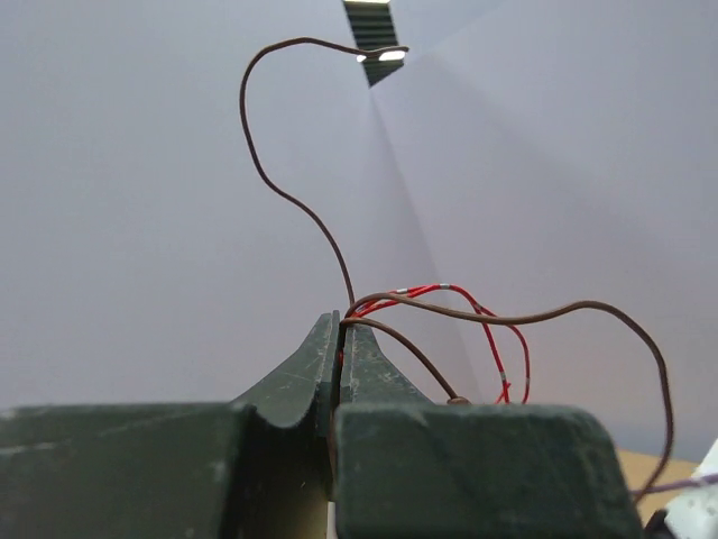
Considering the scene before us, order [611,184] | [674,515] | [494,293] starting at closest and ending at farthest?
1. [674,515]
2. [611,184]
3. [494,293]

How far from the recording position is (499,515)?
1.14 inches

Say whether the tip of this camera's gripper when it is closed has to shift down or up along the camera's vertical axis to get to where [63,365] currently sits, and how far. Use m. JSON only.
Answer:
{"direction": "down", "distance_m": 0.089}

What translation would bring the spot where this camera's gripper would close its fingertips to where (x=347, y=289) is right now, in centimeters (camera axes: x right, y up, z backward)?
(-2.2, -0.9, -67.2)

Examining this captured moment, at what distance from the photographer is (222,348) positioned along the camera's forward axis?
643mm

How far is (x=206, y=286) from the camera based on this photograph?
0.636 metres

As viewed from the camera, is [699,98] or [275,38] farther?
[275,38]

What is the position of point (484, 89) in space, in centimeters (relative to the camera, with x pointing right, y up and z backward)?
(22.9, 35.0, -82.1)

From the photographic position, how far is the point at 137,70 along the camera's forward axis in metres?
0.599

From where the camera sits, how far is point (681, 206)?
67.9 cm

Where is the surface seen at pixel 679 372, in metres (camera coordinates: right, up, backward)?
(0.581, -0.176, -0.795)

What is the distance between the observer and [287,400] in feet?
0.256

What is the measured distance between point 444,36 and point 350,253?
1.565 ft

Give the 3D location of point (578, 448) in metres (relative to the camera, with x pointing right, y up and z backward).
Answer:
(0.016, -0.013, -0.032)

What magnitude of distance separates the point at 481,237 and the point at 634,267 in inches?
11.72

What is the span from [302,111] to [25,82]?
40.9 centimetres

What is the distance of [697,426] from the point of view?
2.659ft

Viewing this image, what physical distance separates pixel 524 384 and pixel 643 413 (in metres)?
0.256

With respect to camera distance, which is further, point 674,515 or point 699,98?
point 699,98

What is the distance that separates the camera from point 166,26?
2.081ft

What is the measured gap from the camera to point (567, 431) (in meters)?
0.032

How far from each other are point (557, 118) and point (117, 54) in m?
0.688

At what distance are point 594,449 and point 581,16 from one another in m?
0.835

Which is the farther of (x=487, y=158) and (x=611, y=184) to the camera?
(x=487, y=158)

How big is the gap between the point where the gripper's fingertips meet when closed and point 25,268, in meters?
0.513

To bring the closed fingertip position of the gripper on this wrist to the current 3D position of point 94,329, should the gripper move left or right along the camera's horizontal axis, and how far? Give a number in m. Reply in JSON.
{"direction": "left", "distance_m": 0.323}

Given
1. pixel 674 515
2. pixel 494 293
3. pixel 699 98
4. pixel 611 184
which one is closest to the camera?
pixel 674 515
